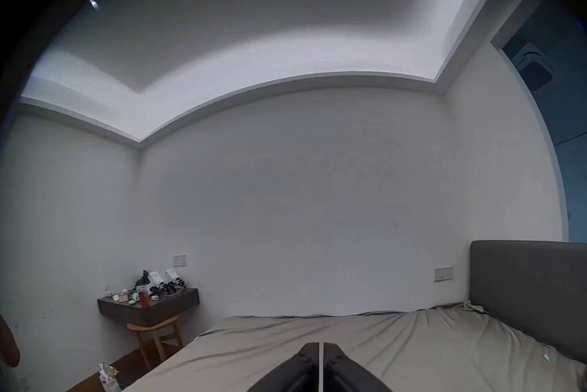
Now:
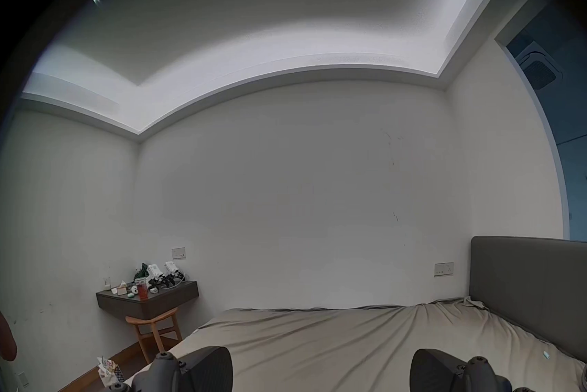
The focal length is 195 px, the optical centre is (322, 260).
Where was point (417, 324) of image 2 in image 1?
[417, 330]
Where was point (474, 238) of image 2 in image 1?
[473, 242]
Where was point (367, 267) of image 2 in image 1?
[367, 274]
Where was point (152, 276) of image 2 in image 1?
[153, 284]
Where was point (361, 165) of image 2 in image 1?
[360, 173]
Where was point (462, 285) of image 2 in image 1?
[462, 290]
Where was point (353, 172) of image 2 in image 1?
[352, 179]
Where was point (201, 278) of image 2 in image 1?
[202, 286]
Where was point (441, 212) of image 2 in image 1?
[440, 218]
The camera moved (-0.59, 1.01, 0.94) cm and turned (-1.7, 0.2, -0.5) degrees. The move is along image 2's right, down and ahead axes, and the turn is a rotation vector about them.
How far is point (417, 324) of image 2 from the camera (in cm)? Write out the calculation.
Same point in image 1: (417, 330)
Lens distortion: too large to triangulate
Estimated depth ≈ 103.6 cm
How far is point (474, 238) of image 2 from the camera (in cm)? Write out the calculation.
Same point in image 1: (473, 242)
Lens distortion: too large to triangulate
Estimated depth ≈ 120.9 cm
